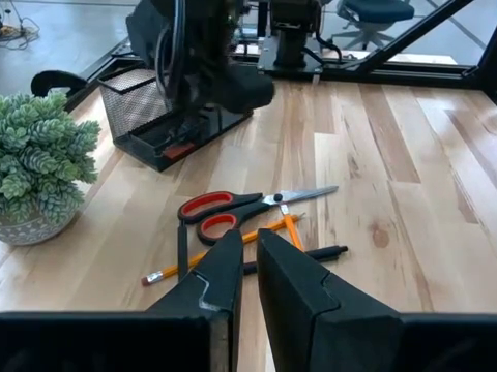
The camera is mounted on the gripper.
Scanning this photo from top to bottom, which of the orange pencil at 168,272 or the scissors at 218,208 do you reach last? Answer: The orange pencil.
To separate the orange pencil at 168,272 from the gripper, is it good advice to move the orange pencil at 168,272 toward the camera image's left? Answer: Yes.
